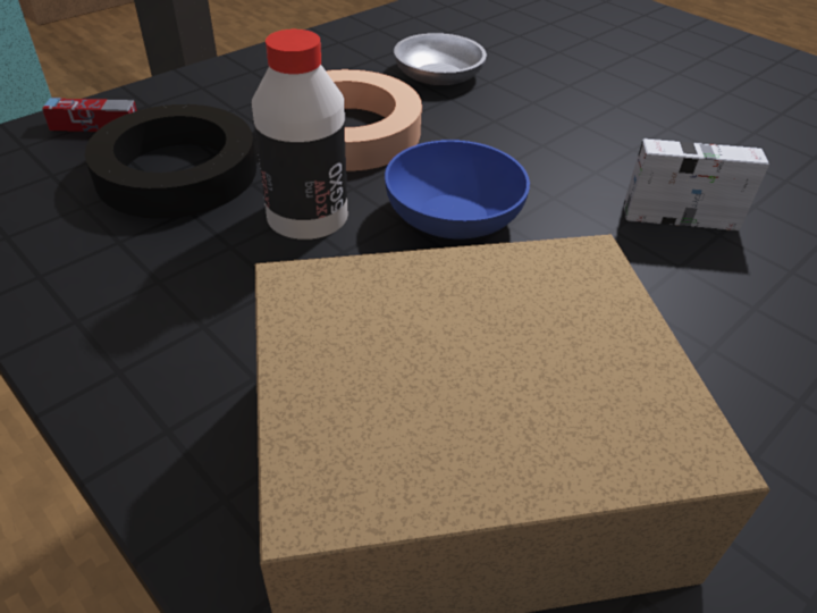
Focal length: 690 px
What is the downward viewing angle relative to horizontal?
43 degrees
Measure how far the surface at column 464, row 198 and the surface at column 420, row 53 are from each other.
22.5 cm
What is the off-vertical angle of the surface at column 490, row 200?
60 degrees
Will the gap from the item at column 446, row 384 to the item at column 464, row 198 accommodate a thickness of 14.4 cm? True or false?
false
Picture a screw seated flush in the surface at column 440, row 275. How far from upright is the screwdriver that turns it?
0 degrees
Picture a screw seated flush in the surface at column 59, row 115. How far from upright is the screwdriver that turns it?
89 degrees
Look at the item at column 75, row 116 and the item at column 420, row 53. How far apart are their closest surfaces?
22.0 cm
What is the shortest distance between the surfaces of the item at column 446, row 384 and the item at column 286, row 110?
10.9 cm
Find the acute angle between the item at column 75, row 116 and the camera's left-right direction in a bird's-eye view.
0 degrees
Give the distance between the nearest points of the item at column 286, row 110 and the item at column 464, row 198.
2.5 cm
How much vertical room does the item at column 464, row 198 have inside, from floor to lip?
2.9 cm
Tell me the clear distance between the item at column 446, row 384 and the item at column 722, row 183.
12.2 cm
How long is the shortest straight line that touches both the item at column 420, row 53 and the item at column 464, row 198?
12.8 cm
